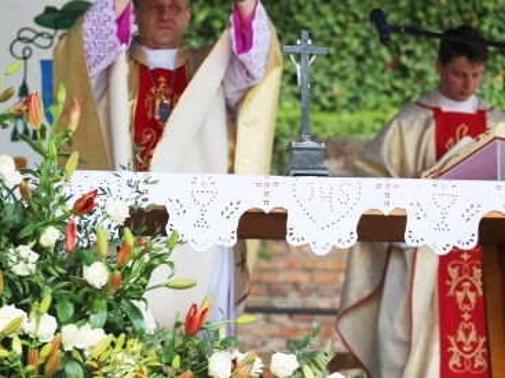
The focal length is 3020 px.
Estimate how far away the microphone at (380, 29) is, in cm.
967.0
